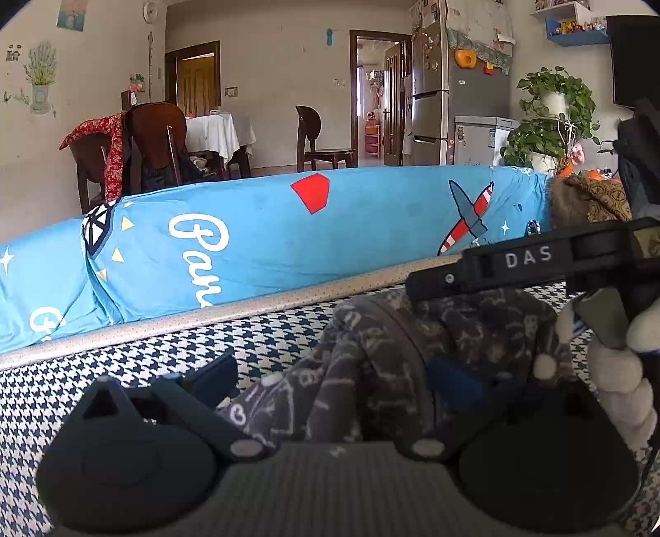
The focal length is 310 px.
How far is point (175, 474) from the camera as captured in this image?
4.5cm

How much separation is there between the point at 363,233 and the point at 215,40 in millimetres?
4239

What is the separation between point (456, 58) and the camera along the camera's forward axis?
5.037 feet

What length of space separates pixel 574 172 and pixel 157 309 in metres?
1.750

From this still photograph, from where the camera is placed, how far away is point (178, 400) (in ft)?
0.252

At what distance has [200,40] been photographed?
9.141ft

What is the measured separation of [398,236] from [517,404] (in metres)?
0.441

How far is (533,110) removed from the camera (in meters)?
1.187

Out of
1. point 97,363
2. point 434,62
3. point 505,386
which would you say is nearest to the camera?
point 505,386

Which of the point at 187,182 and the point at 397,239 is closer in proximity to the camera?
the point at 397,239

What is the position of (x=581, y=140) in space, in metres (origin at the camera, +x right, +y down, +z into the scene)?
(1.252, -0.742, 1.069)

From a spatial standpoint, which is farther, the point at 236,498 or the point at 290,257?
the point at 290,257

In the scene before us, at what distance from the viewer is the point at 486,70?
5.166 feet

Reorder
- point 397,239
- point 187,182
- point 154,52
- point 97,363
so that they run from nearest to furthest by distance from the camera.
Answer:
point 97,363
point 397,239
point 187,182
point 154,52

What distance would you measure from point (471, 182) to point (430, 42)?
75.10 inches

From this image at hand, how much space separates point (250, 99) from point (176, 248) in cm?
387.2

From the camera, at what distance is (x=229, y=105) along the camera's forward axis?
3.343 m

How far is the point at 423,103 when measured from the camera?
79.14 inches

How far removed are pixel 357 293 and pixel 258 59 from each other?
404.2 cm

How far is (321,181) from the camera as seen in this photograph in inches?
17.43

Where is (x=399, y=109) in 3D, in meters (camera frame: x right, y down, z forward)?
(0.868, -2.445, 3.738)

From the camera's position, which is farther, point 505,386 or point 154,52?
point 154,52

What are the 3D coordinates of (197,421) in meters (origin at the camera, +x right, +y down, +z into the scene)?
(-0.036, 0.035, 0.068)
